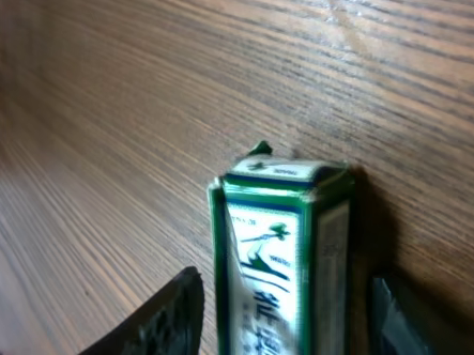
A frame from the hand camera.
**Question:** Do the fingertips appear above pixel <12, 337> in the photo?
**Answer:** Yes.

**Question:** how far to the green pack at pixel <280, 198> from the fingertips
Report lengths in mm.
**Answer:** Estimated at 30 mm.

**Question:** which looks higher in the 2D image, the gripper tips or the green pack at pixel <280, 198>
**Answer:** In the 2D image, the green pack at pixel <280, 198> appears higher than the gripper tips.

